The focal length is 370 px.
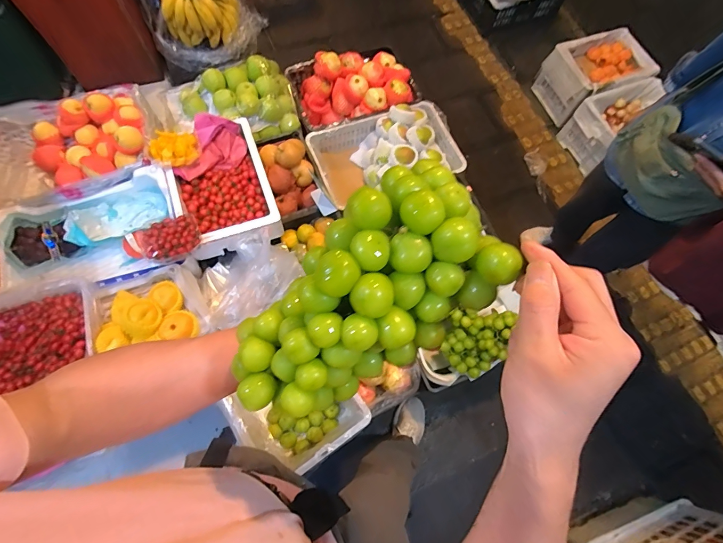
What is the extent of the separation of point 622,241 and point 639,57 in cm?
135.5

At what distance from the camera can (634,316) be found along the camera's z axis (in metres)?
1.603

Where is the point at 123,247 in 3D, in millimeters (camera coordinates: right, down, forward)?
(-755, -75, 1171)

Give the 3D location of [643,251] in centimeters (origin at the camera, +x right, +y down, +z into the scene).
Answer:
(82.6, -5.8, 108.0)

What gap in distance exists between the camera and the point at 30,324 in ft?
3.276

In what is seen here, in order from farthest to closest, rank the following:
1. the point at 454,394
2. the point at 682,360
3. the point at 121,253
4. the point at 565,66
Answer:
1. the point at 565,66
2. the point at 682,360
3. the point at 454,394
4. the point at 121,253

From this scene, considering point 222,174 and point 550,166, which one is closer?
point 222,174

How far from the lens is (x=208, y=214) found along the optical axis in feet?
3.980

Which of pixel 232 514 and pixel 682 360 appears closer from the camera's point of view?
pixel 232 514

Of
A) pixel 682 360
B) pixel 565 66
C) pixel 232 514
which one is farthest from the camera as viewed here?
pixel 565 66

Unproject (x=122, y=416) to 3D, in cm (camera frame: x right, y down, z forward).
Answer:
(-21.5, 13.1, 33.3)

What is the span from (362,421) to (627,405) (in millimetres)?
1190

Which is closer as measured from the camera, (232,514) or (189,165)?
(232,514)

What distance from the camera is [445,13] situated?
7.069 feet

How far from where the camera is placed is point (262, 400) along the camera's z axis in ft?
0.964

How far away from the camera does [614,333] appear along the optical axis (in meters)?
0.212

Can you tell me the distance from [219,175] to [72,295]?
556 mm

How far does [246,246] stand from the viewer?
1.141 metres

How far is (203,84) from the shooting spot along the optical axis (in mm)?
1370

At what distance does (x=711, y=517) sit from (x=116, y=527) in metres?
1.539

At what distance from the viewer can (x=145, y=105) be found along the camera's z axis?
51.47 inches

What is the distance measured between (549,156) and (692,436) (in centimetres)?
131.8

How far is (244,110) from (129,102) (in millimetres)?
370
